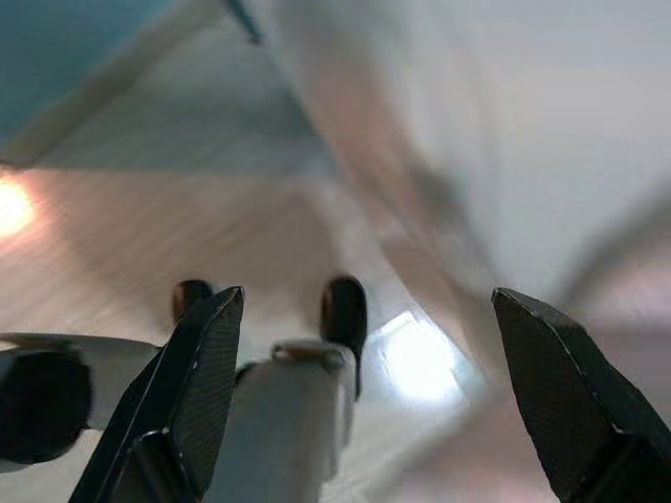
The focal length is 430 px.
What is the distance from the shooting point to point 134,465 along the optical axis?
6.4 cm

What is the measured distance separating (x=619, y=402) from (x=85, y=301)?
0.732m

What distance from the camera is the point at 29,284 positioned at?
665 millimetres

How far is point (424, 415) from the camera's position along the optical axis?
612 millimetres

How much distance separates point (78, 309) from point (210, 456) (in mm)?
688

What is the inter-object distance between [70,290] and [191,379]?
704 millimetres

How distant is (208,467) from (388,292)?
1.888 feet

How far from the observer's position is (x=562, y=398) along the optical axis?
80 mm

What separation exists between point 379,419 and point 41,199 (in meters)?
0.639

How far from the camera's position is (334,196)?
2.186 feet

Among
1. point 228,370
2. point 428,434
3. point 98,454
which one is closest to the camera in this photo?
point 98,454

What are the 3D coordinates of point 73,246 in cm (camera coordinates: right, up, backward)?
(-41.1, 0.0, -66.5)

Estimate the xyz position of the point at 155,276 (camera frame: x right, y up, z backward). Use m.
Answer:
(-0.277, -0.045, -0.654)

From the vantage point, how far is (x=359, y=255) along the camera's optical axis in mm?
649

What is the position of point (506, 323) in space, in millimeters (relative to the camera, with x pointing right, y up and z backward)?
(42, -19, -104)

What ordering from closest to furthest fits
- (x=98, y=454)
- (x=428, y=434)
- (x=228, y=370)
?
(x=98, y=454)
(x=228, y=370)
(x=428, y=434)

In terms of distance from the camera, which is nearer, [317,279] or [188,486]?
[188,486]

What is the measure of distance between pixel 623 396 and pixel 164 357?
0.265 feet

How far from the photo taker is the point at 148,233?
2.164 ft

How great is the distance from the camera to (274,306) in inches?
25.37

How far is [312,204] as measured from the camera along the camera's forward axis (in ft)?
2.152

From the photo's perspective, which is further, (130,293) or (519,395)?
(130,293)

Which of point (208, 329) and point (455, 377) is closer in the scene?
point (208, 329)
